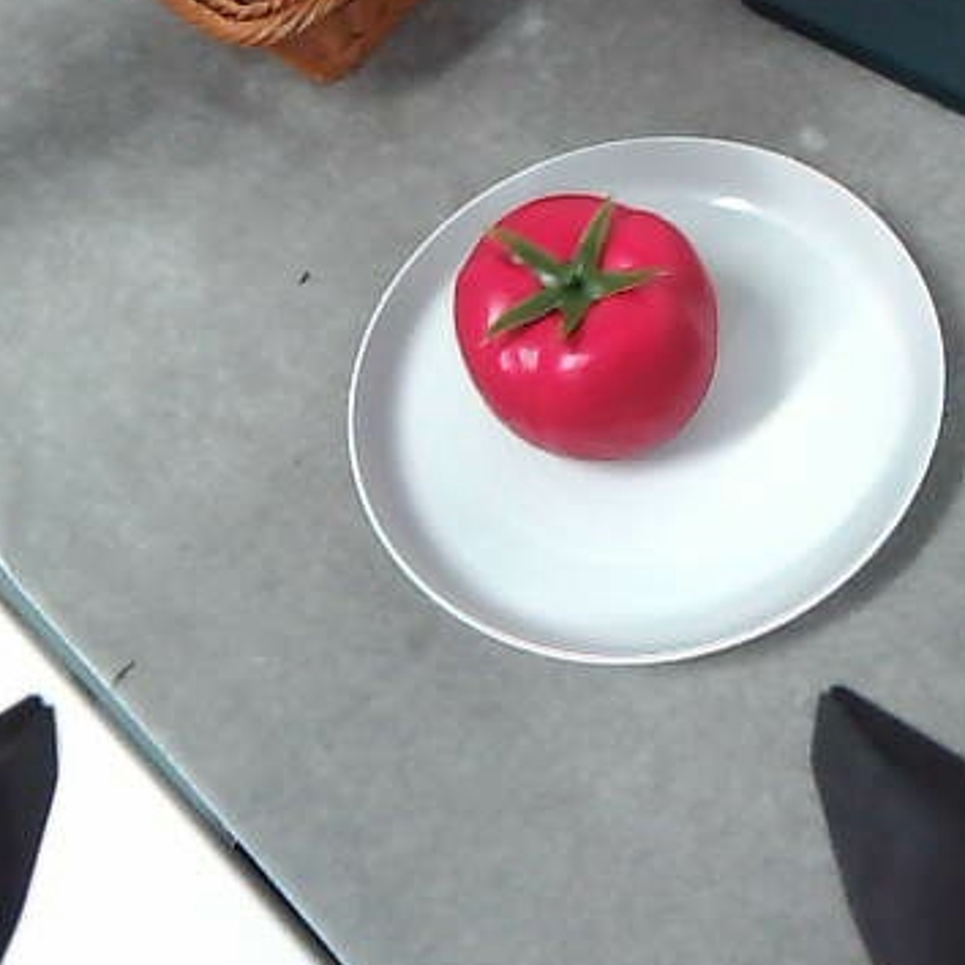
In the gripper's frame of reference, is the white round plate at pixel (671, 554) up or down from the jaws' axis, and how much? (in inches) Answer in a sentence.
It's 3.8 in down in the gripper's frame.
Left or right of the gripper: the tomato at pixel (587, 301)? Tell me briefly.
Right.
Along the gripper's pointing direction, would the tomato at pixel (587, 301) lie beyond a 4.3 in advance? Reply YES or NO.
YES
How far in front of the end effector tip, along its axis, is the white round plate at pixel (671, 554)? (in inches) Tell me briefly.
The white round plate at pixel (671, 554): 9.0 in.
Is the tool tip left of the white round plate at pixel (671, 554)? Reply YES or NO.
YES
